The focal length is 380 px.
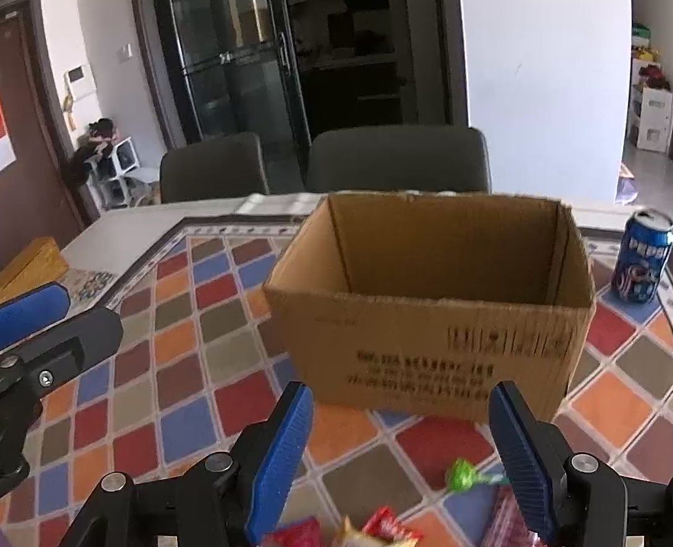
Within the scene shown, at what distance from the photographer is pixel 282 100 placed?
162.9 centimetres

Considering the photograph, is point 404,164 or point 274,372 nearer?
point 274,372

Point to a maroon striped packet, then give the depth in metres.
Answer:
(506, 536), 0.208 metres

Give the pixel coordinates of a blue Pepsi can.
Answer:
[642, 256]

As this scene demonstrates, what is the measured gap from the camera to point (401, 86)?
1507 mm

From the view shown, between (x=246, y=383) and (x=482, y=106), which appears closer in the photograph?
(x=246, y=383)

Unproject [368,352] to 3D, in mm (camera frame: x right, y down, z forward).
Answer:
(23, 59, 278)

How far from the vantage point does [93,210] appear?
79.70 inches

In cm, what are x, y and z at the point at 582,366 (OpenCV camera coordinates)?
(24.3, 9.4, 31.5)

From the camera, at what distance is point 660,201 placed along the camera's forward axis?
68.77 inches

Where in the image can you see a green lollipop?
(463, 475)

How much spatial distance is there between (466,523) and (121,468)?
0.357 meters

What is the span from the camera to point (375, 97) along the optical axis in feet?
10.484

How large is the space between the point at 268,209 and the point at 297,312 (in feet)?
1.710

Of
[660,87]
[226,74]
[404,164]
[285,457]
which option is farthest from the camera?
[660,87]

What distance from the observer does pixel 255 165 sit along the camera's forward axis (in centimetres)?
93.0

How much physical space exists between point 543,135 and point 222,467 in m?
1.440

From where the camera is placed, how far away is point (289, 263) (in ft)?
1.008

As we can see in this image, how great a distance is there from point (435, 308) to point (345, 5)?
145.19 inches

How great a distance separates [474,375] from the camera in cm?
25.6

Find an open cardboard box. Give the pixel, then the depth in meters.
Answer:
[432, 317], 0.232 meters
